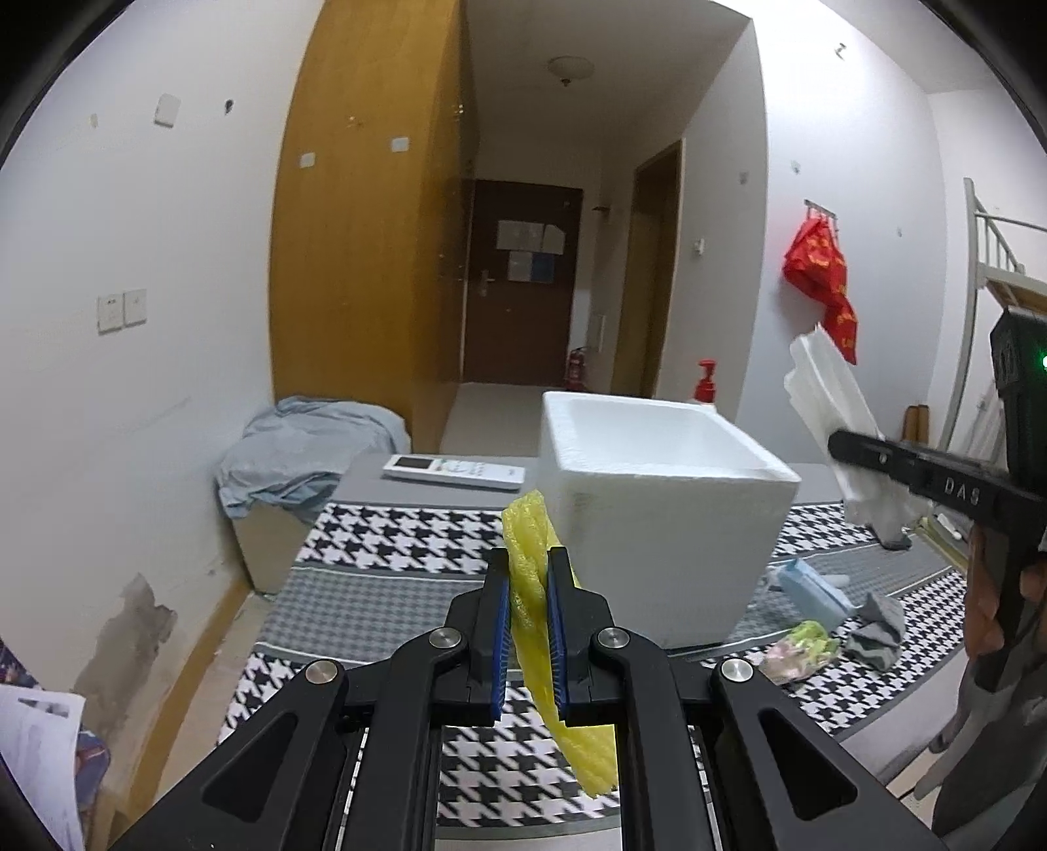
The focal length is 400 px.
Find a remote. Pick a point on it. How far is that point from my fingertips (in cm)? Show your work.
Where the fingertips would meet: pixel (525, 560), depth ≈ 13.1 cm
Remote: pixel (455, 470), depth ≈ 53.8 cm
Ahead = object depth - fingertip depth = 53.8 - 13.1 = 40.7 cm
Right of the fingertips ≈ -9.5 cm
Down from the fingertips ≈ -1.5 cm
Distance = sqrt(ahead^2 + right^2 + down^2) = sqrt(40.7^2 + (-9.5)^2 + (-1.5)^2) = 41.8 cm
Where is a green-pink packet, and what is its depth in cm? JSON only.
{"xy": [802, 652], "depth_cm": 24.3}
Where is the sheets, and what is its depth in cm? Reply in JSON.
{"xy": [832, 406], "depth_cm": 18.8}
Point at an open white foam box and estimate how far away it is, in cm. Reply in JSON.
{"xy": [661, 498], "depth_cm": 23.3}
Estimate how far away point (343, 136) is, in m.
1.004
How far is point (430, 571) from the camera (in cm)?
37.0
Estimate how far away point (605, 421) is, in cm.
38.0
